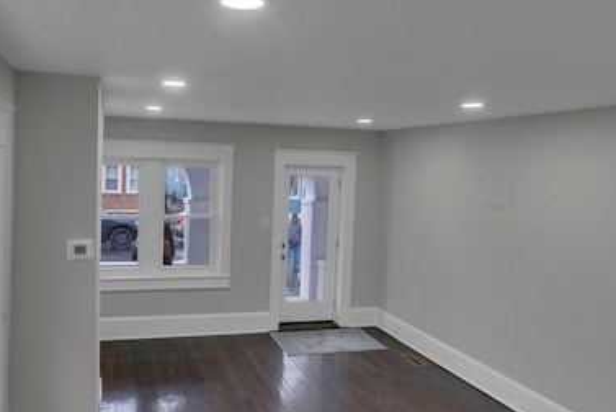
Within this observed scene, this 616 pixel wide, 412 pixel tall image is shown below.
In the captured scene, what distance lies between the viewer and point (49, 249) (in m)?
2.47

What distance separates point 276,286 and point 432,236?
1740 millimetres

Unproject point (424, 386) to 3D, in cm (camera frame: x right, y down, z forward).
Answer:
(96, 155, 466)

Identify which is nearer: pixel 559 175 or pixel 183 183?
pixel 559 175

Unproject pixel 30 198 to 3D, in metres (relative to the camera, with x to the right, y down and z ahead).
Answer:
(-1.41, -0.04, 2.42)

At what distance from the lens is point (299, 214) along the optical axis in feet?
20.2

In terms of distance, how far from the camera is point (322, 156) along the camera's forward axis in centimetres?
584

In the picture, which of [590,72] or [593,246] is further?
[593,246]

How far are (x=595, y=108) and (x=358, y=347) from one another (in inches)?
122

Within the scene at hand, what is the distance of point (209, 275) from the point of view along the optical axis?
216 inches

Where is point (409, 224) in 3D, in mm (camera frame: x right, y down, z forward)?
(1039, 193, 5692)

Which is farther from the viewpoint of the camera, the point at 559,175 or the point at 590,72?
the point at 559,175

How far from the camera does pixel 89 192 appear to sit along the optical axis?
8.31 ft

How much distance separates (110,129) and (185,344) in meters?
2.32

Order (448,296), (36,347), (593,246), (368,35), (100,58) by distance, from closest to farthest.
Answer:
1. (368,35)
2. (100,58)
3. (36,347)
4. (593,246)
5. (448,296)

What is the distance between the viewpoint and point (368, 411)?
13.5 feet

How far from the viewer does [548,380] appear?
4.04 m

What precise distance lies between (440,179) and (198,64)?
346 centimetres

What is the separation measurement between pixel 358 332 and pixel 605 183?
3121mm

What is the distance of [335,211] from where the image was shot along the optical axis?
6.14 m

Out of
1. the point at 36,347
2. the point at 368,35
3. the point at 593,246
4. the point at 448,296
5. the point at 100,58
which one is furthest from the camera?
the point at 448,296

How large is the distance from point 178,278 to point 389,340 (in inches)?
93.6

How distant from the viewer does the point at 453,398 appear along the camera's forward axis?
447 cm
